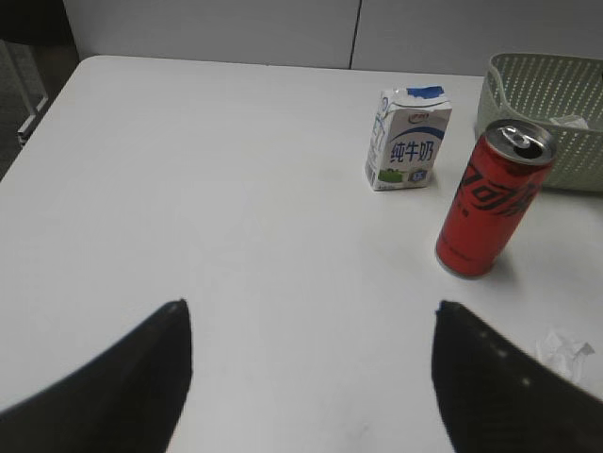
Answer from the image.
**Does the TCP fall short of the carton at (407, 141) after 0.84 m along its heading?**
no

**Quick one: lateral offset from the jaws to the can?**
right: 0.145 m

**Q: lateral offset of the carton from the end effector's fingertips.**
right: 0.100 m

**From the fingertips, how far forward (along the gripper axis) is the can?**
0.242 m

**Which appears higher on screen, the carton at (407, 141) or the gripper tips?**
the carton at (407, 141)

